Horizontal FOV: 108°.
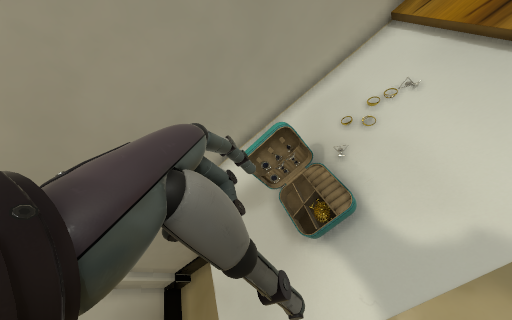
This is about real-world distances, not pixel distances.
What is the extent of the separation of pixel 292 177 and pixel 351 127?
5.83 inches

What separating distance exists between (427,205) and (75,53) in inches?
21.69

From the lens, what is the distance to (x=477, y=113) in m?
0.259

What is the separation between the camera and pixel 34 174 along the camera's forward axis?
0.391m

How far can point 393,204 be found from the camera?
267 millimetres

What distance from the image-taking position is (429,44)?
34.4 centimetres

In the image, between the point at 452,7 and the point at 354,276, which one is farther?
the point at 452,7

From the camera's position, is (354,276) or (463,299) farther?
(463,299)

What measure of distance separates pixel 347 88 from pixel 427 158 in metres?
0.209

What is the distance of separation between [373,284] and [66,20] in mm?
548

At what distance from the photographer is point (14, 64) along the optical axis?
0.277m

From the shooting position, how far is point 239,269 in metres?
0.097

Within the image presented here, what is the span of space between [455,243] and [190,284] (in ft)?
3.470

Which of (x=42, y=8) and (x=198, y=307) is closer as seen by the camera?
(x=42, y=8)

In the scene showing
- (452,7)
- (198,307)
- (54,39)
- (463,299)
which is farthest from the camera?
(198,307)

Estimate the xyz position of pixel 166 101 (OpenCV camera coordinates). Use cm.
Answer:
(-18.1, -11.8, 38.1)

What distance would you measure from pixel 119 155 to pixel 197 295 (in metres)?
1.067

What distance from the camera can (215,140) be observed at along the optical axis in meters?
0.145

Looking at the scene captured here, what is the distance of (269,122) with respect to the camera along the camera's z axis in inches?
19.72

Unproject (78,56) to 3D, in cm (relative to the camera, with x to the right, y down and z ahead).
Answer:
(-27.7, -16.1, 29.4)

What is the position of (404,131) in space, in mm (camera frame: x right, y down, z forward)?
(238, -46, 302)

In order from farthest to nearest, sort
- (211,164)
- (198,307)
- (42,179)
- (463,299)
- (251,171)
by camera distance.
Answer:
(198,307), (463,299), (42,179), (251,171), (211,164)

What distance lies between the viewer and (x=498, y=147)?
232 millimetres
